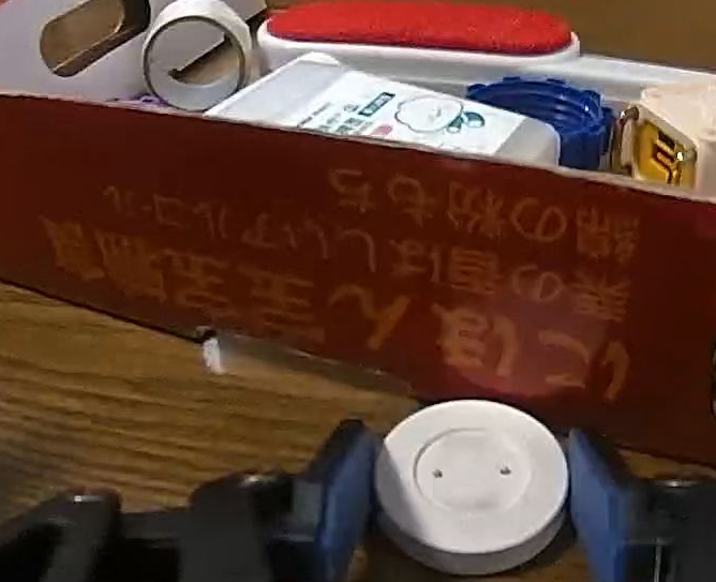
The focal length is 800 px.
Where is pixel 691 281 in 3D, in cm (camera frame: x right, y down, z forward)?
(5.9, -0.1, 13.3)

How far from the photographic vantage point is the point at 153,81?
0.992 ft

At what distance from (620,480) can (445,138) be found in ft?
0.363

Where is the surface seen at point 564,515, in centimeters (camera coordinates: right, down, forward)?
(3.7, 4.2, 14.0)

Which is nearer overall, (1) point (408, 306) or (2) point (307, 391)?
(1) point (408, 306)

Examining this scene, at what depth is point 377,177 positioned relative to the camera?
0.478 ft

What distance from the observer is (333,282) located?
0.558 ft

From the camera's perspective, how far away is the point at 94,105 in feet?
0.537

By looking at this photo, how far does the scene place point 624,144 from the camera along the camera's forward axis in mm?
247

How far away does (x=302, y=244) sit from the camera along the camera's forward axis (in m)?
0.165

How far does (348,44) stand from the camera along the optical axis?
29.7 centimetres

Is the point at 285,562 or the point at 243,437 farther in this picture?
the point at 243,437

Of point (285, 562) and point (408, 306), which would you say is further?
point (408, 306)

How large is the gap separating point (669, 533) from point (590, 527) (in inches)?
0.79

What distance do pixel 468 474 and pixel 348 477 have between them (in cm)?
3.4

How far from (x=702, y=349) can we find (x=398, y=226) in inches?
2.49

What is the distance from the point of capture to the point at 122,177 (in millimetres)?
175
